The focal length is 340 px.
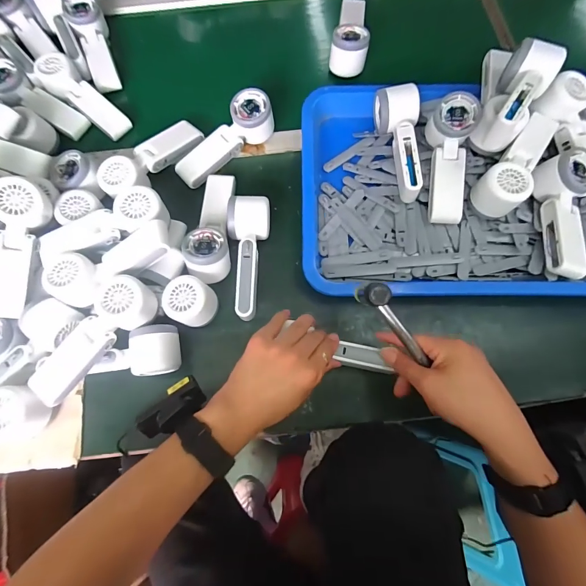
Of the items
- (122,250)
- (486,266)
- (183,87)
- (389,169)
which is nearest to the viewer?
(122,250)

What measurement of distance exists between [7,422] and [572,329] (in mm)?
706

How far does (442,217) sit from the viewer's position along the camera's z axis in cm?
47.2

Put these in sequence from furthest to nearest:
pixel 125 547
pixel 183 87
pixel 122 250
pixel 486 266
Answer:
pixel 183 87 → pixel 486 266 → pixel 122 250 → pixel 125 547

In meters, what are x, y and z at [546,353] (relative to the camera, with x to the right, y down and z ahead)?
(0.332, 0.080, 0.460)

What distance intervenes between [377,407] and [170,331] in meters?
0.278

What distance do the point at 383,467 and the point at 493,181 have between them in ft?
1.224

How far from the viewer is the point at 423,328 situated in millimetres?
457

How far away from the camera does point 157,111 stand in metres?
0.777

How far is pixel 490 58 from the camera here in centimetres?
51.8

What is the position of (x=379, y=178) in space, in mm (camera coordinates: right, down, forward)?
(127, -170, 512)

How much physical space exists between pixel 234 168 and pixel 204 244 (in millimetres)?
160

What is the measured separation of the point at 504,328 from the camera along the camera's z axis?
1.529 feet

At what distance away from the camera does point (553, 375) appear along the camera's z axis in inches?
17.83

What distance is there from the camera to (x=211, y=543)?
55.9 cm

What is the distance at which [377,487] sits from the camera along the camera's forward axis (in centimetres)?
37.1

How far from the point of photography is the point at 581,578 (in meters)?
0.289

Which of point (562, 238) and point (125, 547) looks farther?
point (562, 238)

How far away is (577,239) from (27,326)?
69.2 centimetres

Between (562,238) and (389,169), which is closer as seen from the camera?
(562,238)

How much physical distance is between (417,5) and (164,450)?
3.372 ft

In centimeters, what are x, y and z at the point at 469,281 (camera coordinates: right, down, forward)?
(22.9, -1.5, 45.3)

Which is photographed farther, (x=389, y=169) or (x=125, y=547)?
(x=389, y=169)
